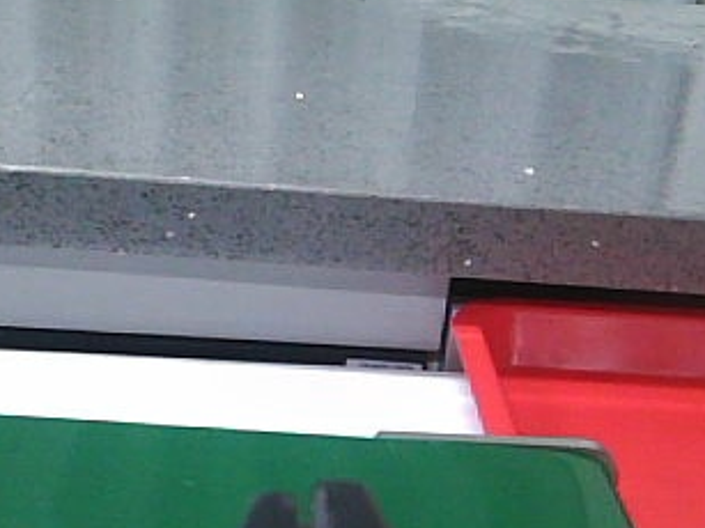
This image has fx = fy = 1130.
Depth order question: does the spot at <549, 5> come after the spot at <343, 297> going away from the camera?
yes

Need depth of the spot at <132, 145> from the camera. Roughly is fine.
54 cm

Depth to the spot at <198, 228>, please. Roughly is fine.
51 cm

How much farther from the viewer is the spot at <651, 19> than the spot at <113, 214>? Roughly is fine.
48 cm

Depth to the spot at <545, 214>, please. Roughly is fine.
52 cm

